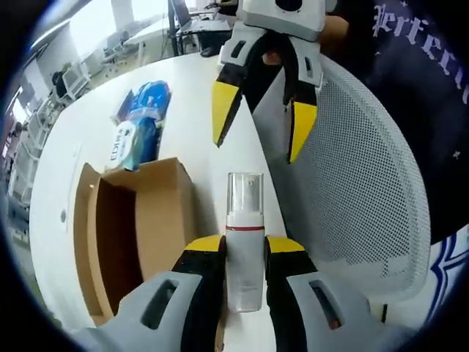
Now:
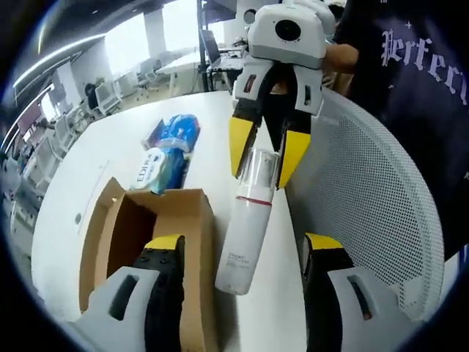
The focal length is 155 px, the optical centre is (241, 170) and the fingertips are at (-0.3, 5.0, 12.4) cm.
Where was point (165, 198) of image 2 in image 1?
[140, 173]
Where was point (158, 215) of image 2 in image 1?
[137, 193]
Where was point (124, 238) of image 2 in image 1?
[107, 224]
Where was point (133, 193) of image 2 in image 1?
[108, 175]
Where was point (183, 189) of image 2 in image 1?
[158, 160]
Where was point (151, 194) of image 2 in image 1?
[126, 172]
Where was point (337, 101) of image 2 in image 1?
[327, 67]
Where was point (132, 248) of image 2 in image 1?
[115, 232]
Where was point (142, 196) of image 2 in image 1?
[118, 176]
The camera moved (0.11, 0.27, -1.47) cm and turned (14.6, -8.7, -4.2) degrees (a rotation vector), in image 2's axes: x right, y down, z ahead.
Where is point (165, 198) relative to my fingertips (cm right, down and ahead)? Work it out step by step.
In image 1: (140, 173)
Lens distortion: too large to triangulate
Depth ≈ 23.0 cm
Right of the camera ≈ -12.5 cm
Down from the camera ≈ 4.5 cm
From the fingertips = (right, down, depth) - fingertips = (-12.5, 4.5, 23.0) - (-0.3, 5.0, 12.4) = (-12.2, -0.5, 10.6) cm
Between the fingers? no
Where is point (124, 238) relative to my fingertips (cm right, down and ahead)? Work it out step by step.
In image 1: (107, 224)
Lens distortion: too large to triangulate
Depth ≈ 18.7 cm
Right of the camera ≈ -19.6 cm
Down from the camera ≈ 11.4 cm
From the fingertips = (right, down, depth) - fingertips = (-19.6, 11.4, 18.7) - (-0.3, 5.0, 12.4) = (-19.3, 6.4, 6.3) cm
Between the fingers? no
